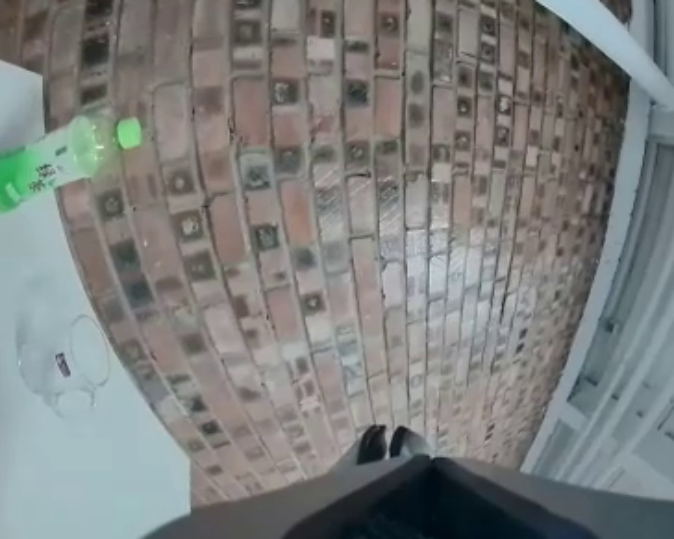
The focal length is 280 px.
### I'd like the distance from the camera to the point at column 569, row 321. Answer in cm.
102.5 centimetres.

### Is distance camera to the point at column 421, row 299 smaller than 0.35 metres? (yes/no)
No.

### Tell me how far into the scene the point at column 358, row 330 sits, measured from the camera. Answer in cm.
68.3 centimetres.

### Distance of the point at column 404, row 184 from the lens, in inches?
23.6 inches.

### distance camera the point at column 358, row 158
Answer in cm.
55.7 centimetres.

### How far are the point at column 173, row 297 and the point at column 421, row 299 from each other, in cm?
56.0 centimetres.

